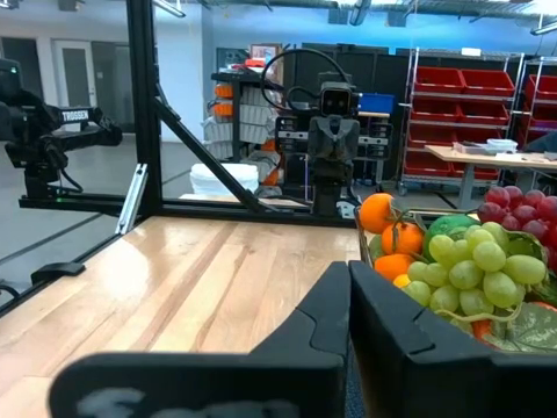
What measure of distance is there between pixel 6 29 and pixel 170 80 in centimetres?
205.9

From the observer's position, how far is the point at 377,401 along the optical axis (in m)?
0.074

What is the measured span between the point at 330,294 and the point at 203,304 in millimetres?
411

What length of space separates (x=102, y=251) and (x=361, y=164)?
423.3 cm

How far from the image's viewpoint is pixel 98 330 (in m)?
0.415

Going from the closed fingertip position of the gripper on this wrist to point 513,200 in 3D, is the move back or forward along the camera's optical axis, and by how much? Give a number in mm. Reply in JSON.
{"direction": "forward", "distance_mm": 192}

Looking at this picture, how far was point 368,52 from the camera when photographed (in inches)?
178.28

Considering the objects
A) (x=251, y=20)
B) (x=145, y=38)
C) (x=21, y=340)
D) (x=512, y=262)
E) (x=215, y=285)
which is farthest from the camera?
(x=251, y=20)

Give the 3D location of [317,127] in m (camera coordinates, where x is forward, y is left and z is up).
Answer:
(0.561, -0.059, 0.123)

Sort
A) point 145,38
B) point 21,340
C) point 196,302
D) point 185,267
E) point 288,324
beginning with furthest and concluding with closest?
point 145,38 > point 185,267 > point 196,302 > point 21,340 > point 288,324

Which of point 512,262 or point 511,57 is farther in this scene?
point 511,57

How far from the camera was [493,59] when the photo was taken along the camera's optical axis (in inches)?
164.85

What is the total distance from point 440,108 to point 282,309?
4.424 m

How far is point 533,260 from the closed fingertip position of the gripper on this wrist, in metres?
0.171

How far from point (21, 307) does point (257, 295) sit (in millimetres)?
273

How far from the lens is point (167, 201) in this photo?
832 mm

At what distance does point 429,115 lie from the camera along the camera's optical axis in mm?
4220

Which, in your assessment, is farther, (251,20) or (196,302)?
(251,20)

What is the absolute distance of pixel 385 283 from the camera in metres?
0.085

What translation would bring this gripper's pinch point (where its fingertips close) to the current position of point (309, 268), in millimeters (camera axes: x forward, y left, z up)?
(465, -28, -72)

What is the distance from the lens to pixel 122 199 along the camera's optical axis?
33.05 inches

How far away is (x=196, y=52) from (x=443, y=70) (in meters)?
3.501

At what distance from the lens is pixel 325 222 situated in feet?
2.483

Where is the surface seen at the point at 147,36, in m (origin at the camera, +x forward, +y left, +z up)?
(0.702, 0.236, 0.314)

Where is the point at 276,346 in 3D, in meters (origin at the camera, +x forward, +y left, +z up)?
(0.059, 0.000, -0.022)

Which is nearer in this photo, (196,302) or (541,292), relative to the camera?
(541,292)

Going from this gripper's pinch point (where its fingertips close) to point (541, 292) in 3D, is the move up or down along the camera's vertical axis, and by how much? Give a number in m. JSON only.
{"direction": "down", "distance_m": 0.040}
